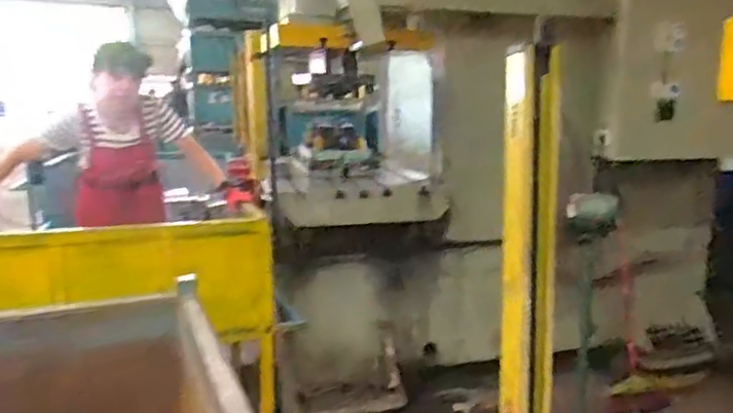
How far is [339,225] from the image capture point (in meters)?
2.662

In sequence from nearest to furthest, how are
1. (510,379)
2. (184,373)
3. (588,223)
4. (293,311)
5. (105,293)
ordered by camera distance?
(510,379), (184,373), (105,293), (588,223), (293,311)

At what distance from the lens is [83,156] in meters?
2.205

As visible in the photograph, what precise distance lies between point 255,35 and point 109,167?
702 mm

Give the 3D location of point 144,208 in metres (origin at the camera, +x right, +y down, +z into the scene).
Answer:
(-0.811, 0.007, 2.409)

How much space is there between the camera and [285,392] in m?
2.560

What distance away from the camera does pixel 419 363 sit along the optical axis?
8.882 ft

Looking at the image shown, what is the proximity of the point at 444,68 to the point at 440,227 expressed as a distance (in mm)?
721

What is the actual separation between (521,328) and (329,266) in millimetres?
1867

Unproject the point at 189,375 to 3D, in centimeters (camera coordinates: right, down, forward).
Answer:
(-47.9, 46.3, 176.7)

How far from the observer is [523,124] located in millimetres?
809

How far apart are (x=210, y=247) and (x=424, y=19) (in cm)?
135.8

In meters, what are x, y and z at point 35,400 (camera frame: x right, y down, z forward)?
(-0.879, 0.519, 1.764)

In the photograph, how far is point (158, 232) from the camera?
6.779ft

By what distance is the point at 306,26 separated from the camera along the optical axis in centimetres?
256.7

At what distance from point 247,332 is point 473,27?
4.776 ft

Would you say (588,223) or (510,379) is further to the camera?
(588,223)

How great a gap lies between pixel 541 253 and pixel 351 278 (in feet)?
6.474

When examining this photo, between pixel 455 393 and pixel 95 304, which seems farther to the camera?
pixel 455 393

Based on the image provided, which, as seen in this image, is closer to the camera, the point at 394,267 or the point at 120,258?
the point at 120,258

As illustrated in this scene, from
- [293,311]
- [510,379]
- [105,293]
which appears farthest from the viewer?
[293,311]

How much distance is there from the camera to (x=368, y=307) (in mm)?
2837

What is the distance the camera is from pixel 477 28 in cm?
249.1
